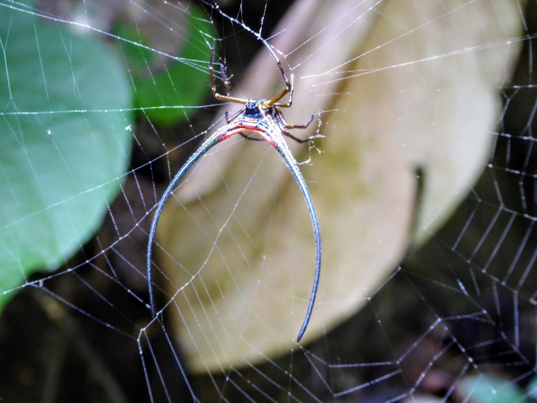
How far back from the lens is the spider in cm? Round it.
7 cm

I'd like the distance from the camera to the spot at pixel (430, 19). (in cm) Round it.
9 cm

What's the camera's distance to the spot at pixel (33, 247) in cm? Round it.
7 cm

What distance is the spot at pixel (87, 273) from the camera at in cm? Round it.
10 cm

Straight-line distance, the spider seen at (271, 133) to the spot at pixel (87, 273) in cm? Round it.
5 cm

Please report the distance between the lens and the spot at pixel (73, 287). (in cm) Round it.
10 cm

